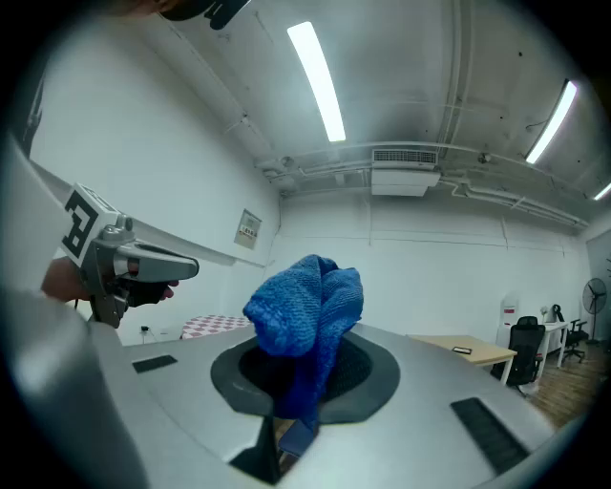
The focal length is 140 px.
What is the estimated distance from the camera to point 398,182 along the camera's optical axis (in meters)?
1.824

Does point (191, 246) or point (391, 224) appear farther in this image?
point (391, 224)

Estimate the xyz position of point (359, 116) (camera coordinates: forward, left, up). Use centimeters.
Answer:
(153.5, -67.2, 175.2)

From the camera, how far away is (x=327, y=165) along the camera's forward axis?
2099 millimetres

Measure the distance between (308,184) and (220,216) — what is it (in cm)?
180.1

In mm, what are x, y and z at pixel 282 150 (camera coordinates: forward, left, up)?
(2013, 443, 1488)

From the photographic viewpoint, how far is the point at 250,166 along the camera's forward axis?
2077mm

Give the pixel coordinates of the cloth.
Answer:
[308, 309]

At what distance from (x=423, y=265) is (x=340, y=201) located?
1.734 m

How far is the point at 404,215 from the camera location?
6.895 feet

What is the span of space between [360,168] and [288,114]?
1.289 metres

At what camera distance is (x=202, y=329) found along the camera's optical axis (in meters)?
0.898

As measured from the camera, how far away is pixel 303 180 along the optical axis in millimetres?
2490

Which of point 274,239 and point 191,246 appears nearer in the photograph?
point 191,246

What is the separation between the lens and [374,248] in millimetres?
2127

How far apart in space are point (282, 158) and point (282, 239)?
144.8cm

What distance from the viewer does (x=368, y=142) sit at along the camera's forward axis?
4.865 feet

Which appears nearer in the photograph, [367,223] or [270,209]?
[367,223]
